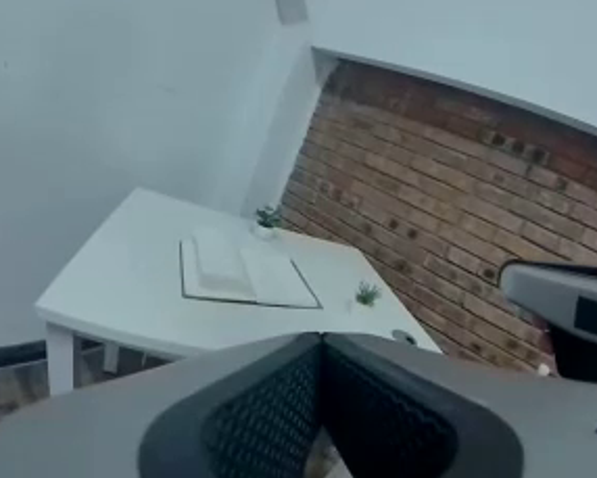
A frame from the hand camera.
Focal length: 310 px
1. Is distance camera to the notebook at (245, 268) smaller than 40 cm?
No.
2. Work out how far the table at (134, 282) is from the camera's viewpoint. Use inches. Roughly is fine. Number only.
22
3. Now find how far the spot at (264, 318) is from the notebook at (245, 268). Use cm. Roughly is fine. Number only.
16
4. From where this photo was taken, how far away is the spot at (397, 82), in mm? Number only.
1041
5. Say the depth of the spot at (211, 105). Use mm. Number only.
1060
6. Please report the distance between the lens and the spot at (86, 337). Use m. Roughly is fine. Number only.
0.45
